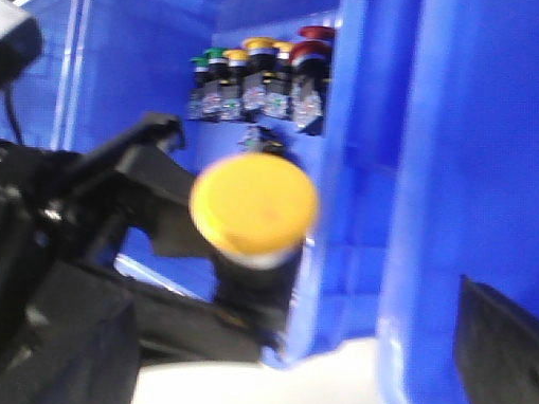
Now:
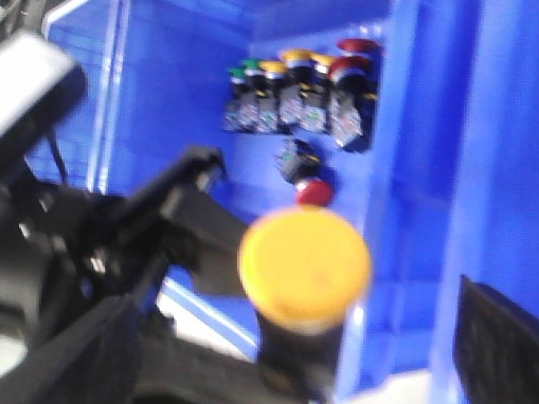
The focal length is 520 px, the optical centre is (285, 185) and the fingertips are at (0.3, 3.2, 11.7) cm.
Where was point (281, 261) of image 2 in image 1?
[232, 201]
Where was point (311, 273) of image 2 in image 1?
[261, 209]
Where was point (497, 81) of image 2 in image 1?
[440, 46]
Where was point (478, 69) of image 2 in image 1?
[423, 35]
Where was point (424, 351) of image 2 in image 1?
[377, 316]
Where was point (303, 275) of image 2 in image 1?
[254, 214]
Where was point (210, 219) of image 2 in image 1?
[167, 177]
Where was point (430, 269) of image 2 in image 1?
[382, 236]
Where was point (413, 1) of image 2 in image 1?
out of view
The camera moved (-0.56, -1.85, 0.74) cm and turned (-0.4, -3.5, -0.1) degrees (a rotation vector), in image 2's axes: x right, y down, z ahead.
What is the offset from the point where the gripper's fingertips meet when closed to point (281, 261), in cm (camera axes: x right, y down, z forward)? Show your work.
Same point in image 1: (232, 201)
Lens distortion: small
Without the rotation = (232, 201) rotated by (0.4, 3.5, 0.1) degrees = (264, 197)
Disparity in y = 197 − 261 = -64 px
Pixels from centre = 197 − 185 = 12 px
Depth = (focal length × move down − pixels from centre × move ahead) ÷ disparity = (520 × (-1.85) − 12 × 0.74) ÷ (-64) = (-962 − 8.88) ÷ (-64) = -970.88 ÷ (-64) = 15.2 cm
Right of the camera = (x − centre x) × depth ÷ focal length = (281 − 285) × 15.2 ÷ 520 = -0.1 cm
Down from the camera = (y − centre y) × depth ÷ focal length = (261 − 185) × 15.2 ÷ 520 = 2.2 cm
From the fingertips = (right, down, depth) − fingertips = (-0.1, 2.2, 15.2) − (0.3, 3.2, 11.7) = (-0.4, -1.0, 3.5) cm
If I closed now, would that point be between the fingertips? no
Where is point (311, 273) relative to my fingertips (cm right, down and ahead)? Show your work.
Same point in image 1: (261, 209)
Lens distortion: small
Without the rotation = (261, 209) rotated by (0.4, 3.5, 0.1) degrees = (293, 205)
Disparity in y = 205 − 273 = -68 px
Pixels from centre = 205 − 185 = 20 px
Depth = (focal length × move down − pixels from centre × move ahead) ÷ disparity = (520 × (-1.85) − 20 × 0.74) ÷ (-68) = (-962 − 14.8) ÷ (-68) = -976.8 ÷ (-68) = 14.4 cm
Right of the camera = (x − centre x) × depth ÷ focal length = (311 − 285) × 14.4 ÷ 520 = 0.7 cm
Down from the camera = (y − centre y) × depth ÷ focal length = (273 − 185) × 14.4 ÷ 520 = 2.4 cm
From the fingertips = (right, down, depth) − fingertips = (0.7, 2.4, 14.4) − (0.3, 3.2, 11.7) = (0.4, -0.8, 2.7) cm
If I closed now, would that point be between the fingertips? no
